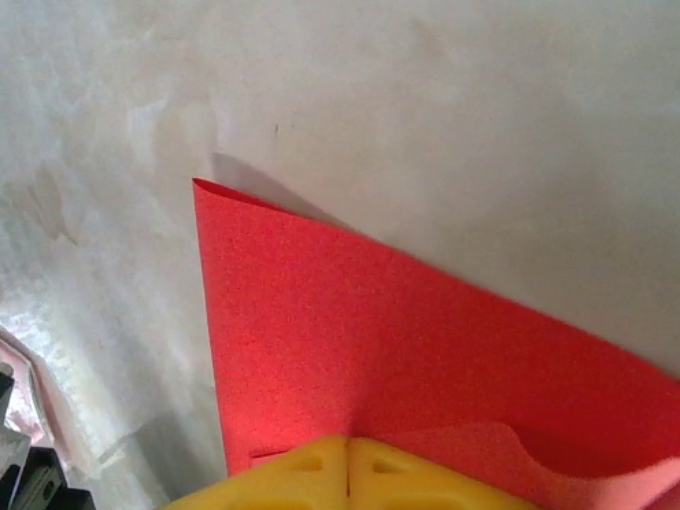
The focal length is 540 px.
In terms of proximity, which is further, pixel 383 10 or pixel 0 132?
pixel 0 132

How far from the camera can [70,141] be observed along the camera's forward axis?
154 millimetres

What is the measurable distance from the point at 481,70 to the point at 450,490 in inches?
2.05

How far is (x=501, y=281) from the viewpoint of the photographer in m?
0.061

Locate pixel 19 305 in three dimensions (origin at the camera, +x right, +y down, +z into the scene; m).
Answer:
(-0.179, 0.028, 0.303)

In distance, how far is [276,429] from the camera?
0.355 feet

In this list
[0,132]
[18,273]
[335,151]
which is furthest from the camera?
[18,273]

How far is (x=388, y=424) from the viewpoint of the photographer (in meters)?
0.082

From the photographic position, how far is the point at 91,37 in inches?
4.79

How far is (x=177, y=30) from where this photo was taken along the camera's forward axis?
94 millimetres

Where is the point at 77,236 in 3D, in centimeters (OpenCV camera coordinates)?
(-8.5, -0.6, 17.7)

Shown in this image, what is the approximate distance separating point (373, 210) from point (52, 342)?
246mm

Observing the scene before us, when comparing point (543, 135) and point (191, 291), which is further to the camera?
point (191, 291)

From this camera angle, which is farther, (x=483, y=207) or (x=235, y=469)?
(x=235, y=469)

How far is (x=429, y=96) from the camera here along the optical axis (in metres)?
0.060

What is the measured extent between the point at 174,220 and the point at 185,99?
30 millimetres

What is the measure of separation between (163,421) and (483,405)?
130 millimetres

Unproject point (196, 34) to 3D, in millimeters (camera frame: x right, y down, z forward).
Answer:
(-24, -37, 91)

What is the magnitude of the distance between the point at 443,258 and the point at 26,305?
28.3cm

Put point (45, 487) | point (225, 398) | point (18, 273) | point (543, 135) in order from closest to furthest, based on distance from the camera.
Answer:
point (543, 135), point (225, 398), point (45, 487), point (18, 273)

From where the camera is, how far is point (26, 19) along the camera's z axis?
0.150 metres

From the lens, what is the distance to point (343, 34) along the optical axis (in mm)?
67
